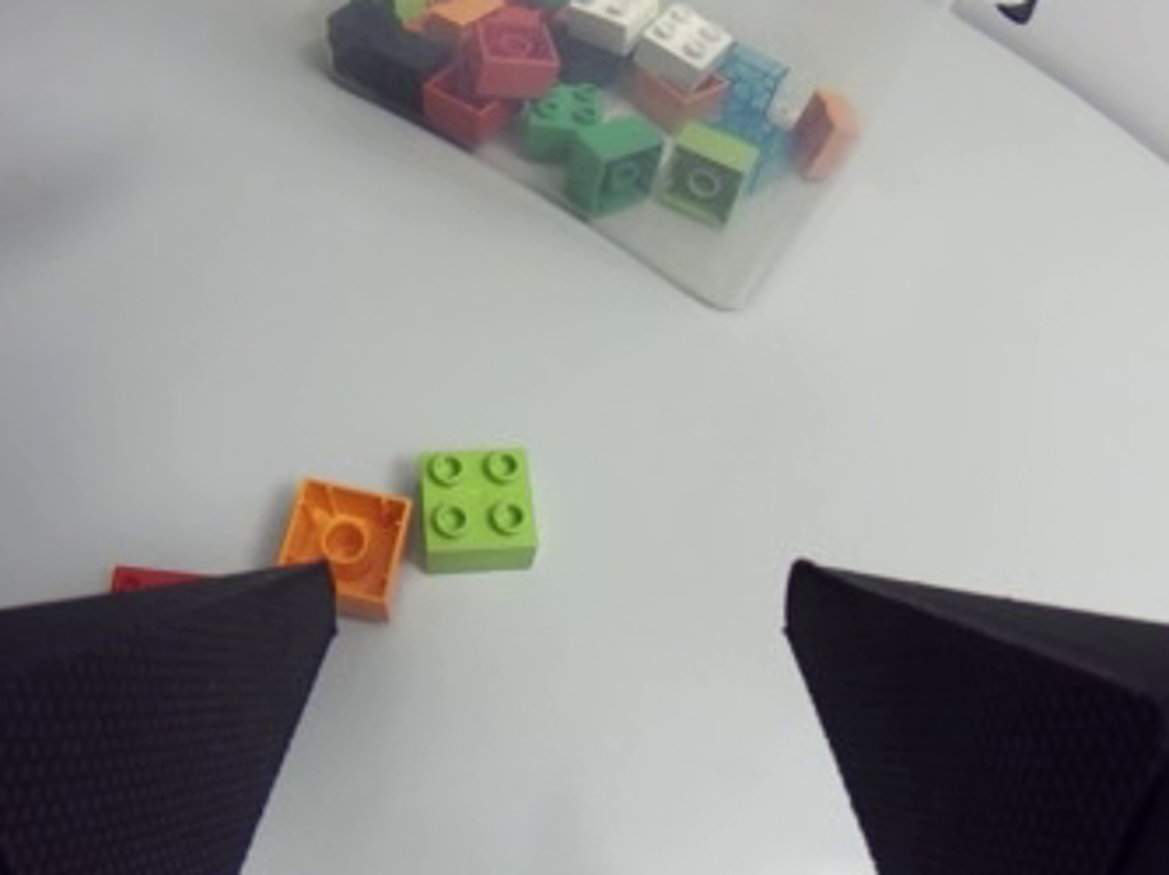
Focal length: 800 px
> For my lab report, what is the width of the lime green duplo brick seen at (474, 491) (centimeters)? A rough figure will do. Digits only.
3
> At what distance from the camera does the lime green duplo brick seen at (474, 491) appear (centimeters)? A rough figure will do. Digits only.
22
